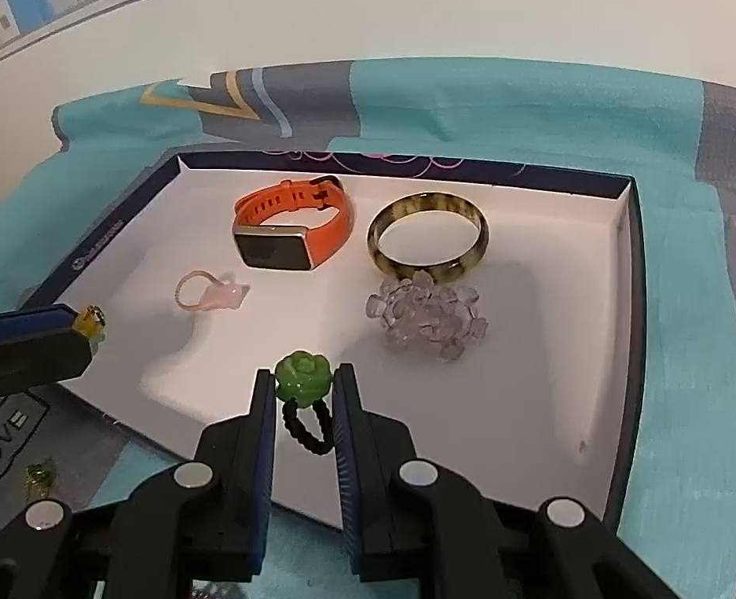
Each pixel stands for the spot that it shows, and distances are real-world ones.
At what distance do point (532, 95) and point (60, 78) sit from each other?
0.561 m

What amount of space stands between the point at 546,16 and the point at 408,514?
1.006ft

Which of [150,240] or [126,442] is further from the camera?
[150,240]

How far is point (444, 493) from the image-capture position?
0.255 ft

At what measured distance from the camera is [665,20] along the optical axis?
8.85 inches

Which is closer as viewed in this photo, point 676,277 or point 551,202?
point 676,277

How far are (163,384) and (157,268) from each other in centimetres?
9.4

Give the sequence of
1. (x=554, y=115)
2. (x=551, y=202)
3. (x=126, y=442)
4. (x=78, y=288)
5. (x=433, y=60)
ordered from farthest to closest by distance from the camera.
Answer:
(x=433, y=60)
(x=554, y=115)
(x=78, y=288)
(x=551, y=202)
(x=126, y=442)

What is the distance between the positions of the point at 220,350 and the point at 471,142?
8.79 inches

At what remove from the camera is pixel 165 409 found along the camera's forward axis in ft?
0.664

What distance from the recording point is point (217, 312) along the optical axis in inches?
9.49

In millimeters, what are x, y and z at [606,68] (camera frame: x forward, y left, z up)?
(263, -163, 146)

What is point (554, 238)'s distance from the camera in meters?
0.231

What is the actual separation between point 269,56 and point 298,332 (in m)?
0.268

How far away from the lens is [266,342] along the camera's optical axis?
8.70 inches

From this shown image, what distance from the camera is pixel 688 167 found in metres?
0.264

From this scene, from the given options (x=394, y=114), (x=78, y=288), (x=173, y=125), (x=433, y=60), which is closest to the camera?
(x=78, y=288)

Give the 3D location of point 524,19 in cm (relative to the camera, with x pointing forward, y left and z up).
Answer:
(26.8, -11.0, 18.0)

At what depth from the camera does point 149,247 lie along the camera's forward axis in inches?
11.44

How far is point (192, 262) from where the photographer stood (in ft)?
0.899

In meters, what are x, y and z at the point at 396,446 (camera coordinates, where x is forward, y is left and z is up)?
(0.094, -0.006, -0.029)

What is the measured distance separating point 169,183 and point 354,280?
17.2 centimetres
